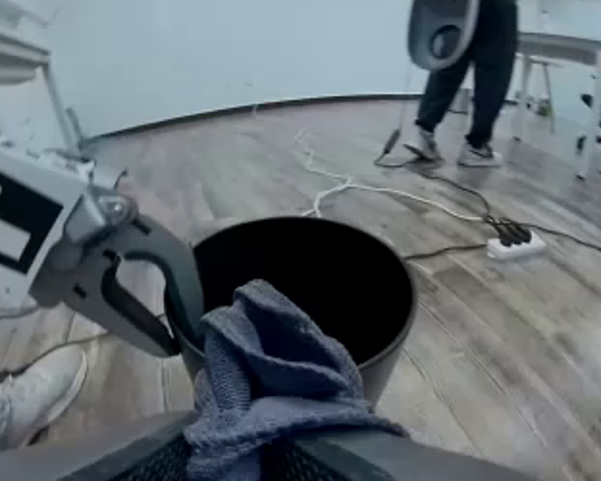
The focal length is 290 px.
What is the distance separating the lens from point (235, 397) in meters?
0.090

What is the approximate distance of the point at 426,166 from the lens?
4.714ft

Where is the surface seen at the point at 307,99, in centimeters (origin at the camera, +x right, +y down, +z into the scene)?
(13.3, -177.7, 357.0)

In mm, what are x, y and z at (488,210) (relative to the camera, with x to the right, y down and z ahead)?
(679, -114, 1016)

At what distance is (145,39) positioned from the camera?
250.4 centimetres

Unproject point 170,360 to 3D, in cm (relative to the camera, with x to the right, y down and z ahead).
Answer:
(-22.2, 21.2, 44.6)

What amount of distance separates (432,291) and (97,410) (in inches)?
27.31

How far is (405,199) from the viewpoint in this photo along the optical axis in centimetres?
107.7

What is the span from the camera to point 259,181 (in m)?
1.236

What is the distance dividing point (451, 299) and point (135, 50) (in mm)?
3523

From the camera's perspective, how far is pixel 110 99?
8.670 ft

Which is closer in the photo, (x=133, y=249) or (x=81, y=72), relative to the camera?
(x=133, y=249)

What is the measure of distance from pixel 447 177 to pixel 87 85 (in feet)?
11.271

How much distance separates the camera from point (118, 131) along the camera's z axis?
2851mm

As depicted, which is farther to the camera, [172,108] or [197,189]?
[172,108]

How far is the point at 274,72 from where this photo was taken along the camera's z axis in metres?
3.250

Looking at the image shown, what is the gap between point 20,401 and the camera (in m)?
0.254

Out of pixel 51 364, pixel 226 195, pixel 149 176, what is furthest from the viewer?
pixel 149 176

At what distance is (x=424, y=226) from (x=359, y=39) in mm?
3515

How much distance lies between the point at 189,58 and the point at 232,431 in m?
3.618

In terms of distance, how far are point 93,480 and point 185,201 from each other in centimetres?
112.7

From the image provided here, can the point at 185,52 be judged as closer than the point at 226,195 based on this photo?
No

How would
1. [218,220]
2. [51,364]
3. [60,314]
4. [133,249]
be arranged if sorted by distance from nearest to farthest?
[133,249]
[51,364]
[60,314]
[218,220]
